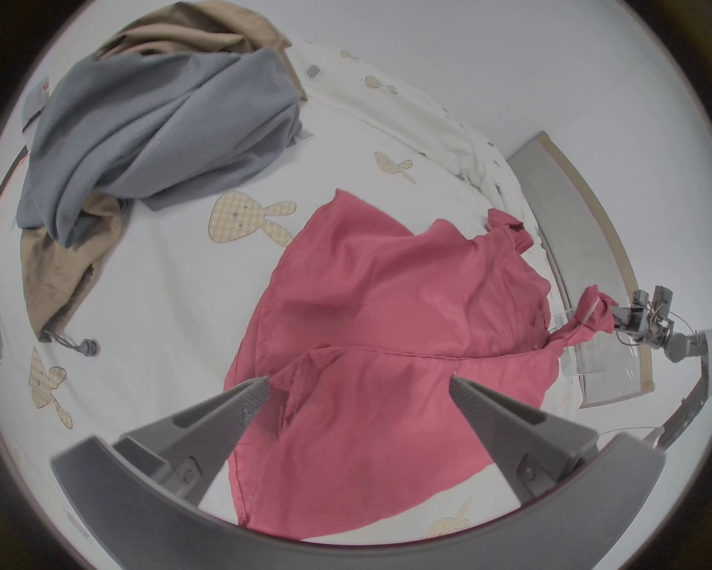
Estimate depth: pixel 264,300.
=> 13.0 centimetres.
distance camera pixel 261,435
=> 9.8 centimetres.
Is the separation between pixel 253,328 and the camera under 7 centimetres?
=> No.
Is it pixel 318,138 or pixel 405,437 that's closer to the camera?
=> Pixel 405,437.
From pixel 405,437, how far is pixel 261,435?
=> 11.1 centimetres.
